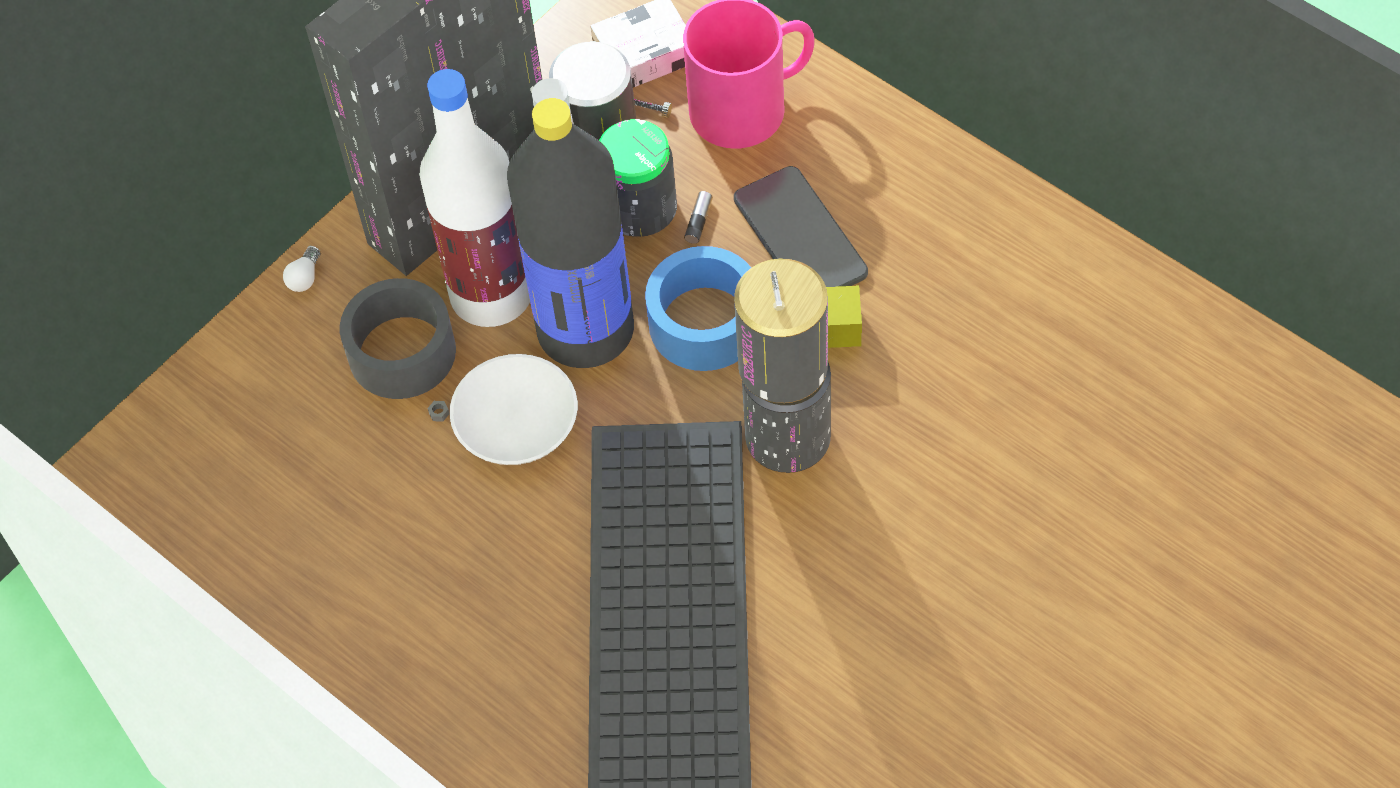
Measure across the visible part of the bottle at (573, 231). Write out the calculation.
True size ~ 8.5 cm
Endpoints: (519, 240), (621, 225)
Apparent size = sqrt((621 - 519)**2 + (240 - 225)**2) = 103 px
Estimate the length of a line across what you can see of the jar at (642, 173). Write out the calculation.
True size ~ 10.7 cm
Endpoints: (628, 120), (657, 231)
Apparent size = sqrt((657 - 628)**2 + (231 - 120)**2) = 115 px
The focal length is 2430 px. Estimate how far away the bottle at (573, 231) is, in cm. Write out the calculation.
Depth = focal length * true size / apparent size = 2430 * 8.5 / 103 = 200.5 cm
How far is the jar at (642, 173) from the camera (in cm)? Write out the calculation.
Depth = focal length * true size / apparent size = 2430 * 10.7 / 115 = 226.1 cm
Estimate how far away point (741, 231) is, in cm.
222.6
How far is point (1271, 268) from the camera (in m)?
2.44
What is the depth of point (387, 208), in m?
2.13
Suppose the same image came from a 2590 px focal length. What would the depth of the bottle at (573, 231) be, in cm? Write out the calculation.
Depth = focal length * true size / apparent size = 2590 * 8.5 / 103 = 213.7 cm
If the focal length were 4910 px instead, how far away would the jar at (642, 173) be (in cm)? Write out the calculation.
Depth = focal length * true size / apparent size = 4910 * 10.7 / 115 = 456.8 cm
